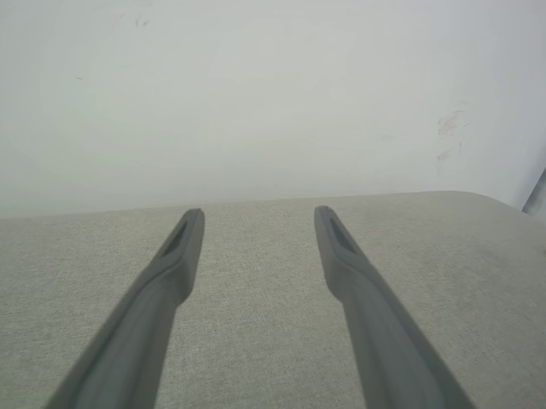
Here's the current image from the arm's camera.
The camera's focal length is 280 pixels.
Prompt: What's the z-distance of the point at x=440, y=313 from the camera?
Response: 274 millimetres

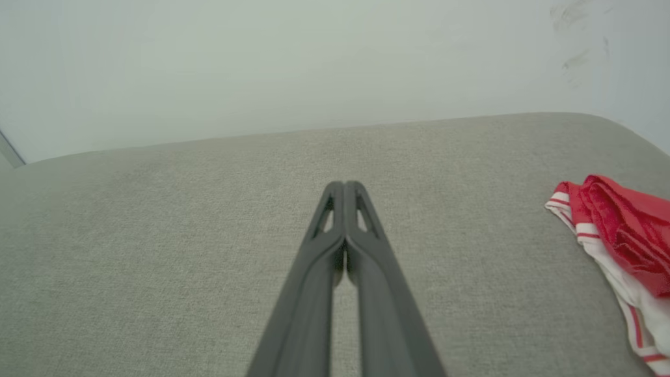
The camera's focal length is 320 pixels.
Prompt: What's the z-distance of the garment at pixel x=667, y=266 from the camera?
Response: 182 millimetres

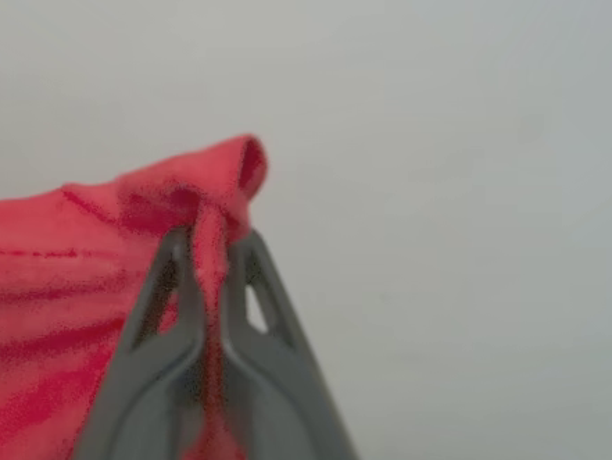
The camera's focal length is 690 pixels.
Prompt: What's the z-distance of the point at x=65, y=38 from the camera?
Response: 361 millimetres

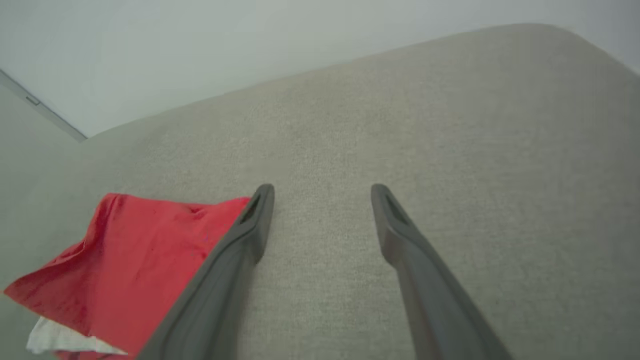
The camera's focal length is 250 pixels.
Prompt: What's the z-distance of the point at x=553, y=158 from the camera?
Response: 205 millimetres

